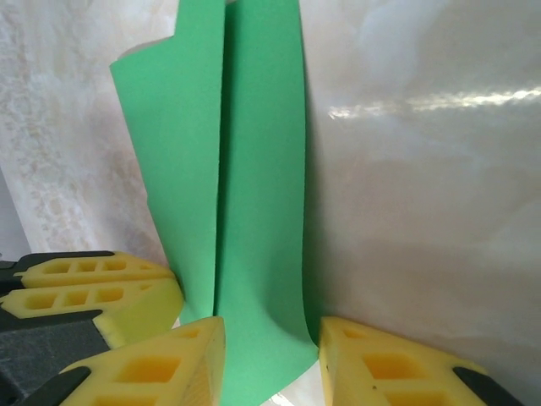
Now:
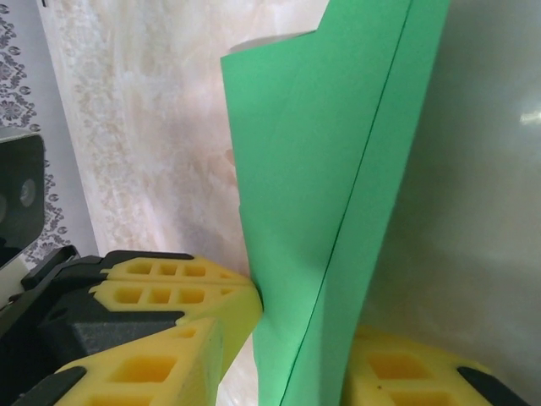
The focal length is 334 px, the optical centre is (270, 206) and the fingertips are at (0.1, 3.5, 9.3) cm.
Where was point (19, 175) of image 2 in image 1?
out of view
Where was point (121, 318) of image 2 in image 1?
[33, 324]
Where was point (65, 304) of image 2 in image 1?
out of view
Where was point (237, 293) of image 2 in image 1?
[156, 287]
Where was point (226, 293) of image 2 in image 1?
[146, 287]
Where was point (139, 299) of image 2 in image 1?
[54, 302]
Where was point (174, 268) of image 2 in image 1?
[93, 265]
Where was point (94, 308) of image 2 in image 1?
[2, 317]
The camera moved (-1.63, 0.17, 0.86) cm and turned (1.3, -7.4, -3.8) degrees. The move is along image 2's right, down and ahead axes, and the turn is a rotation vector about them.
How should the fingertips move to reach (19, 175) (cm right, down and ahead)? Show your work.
Match in image 1: out of view, so can't triangulate
Depth by eye ≈ 10.8 cm
Right of the camera ≈ -8.3 cm
Down from the camera ≈ -1.0 cm
Offset = (right, down, depth) − fingertips = (-8.3, -1.0, 10.8) − (0.1, 3.5, 9.3) = (-8.4, -4.5, 1.5) cm
Between the fingers? no
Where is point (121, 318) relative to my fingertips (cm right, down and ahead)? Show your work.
Match in image 1: (33, 324)
Lens distortion: small
With the camera's turn undone = (33, 324) rotated by (-1.3, 7.4, 3.8) degrees = (84, 309)
Disparity in x = 84 − 121 = -37 px
Pixels from centre = 84 − 270 = -186 px
Depth = (focal length × move right − pixels from centre × move ahead) ÷ disparity = (334 × (-1.63) − (-186) × 0.86) ÷ (-37) = (-544.42 − (-159.96)) ÷ (-37) = -384.46 ÷ (-37) = 10.4 cm
Right of the camera = (x − centre x) × depth ÷ focal length = (121 − 270) × 10.4 ÷ 334 = -4.6 cm
Down from the camera = (y − centre y) × depth ÷ focal length = (318 − 206) × 10.4 ÷ 334 = 3.5 cm
Offset = (right, down, depth) − fingertips = (-4.6, 3.5, 10.4) − (0.1, 3.5, 9.3) = (-4.7, 0.0, 1.1) cm
Between the fingers? maybe
